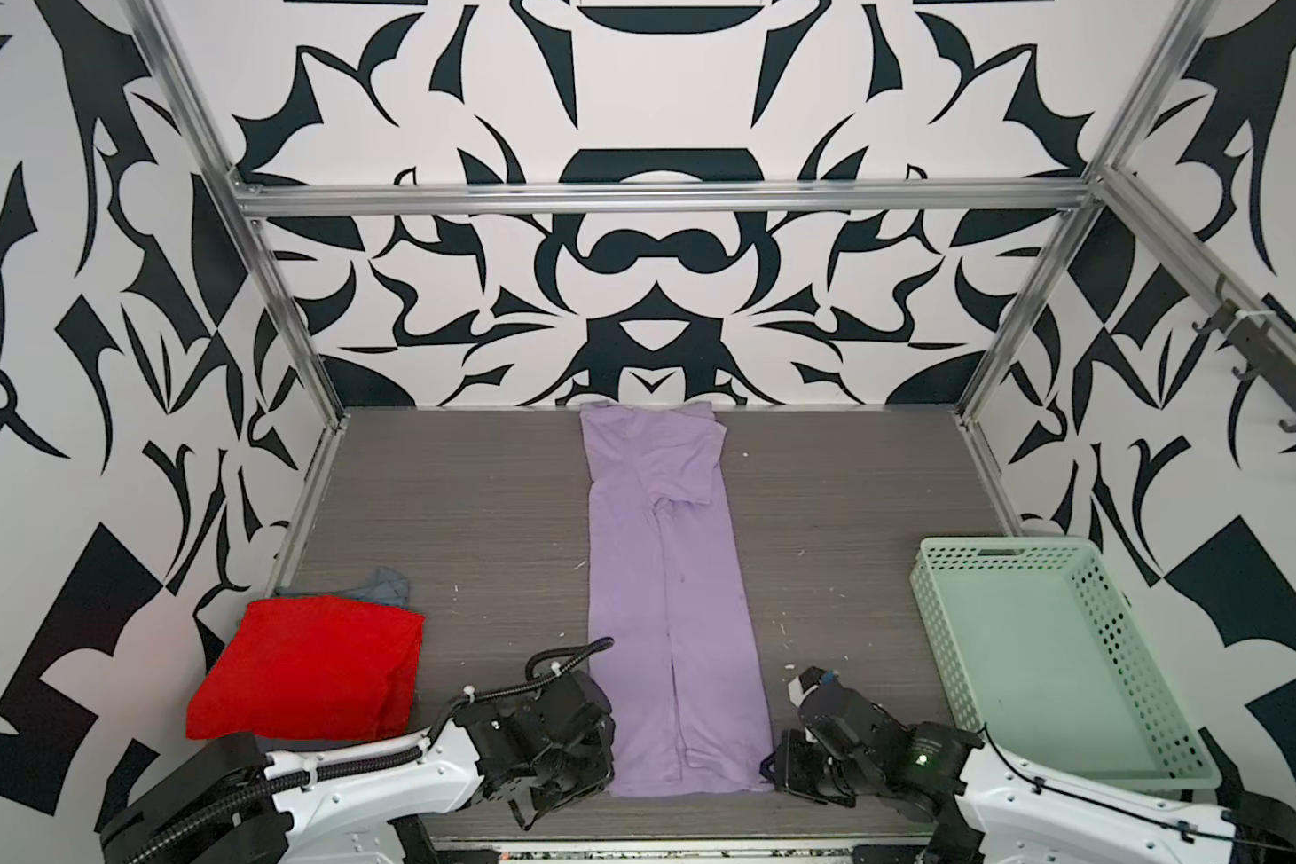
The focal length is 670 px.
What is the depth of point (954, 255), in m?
1.049
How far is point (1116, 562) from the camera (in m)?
0.909
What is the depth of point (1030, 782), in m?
0.549
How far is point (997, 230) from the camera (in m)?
1.019
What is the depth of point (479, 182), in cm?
96.0
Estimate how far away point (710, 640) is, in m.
0.947
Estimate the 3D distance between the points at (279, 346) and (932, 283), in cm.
107.1
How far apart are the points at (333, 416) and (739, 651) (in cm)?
85.3
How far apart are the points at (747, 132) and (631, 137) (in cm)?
15.6
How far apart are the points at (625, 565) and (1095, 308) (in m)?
0.775
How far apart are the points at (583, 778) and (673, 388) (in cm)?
72.5
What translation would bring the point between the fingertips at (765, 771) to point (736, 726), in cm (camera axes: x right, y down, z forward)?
-3.0, -4.3, 3.4
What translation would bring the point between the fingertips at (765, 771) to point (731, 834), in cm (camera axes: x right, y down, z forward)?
-4.8, 5.7, -4.0
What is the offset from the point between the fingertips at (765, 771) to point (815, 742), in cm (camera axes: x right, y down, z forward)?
4.2, -6.4, -7.4
